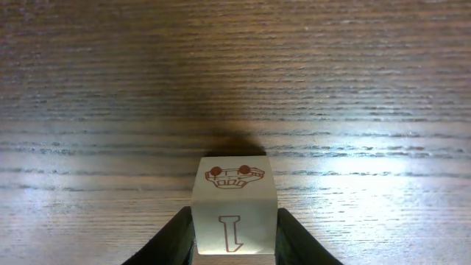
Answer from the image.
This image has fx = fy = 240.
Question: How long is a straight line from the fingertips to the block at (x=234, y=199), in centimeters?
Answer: Something like 1.7 cm.

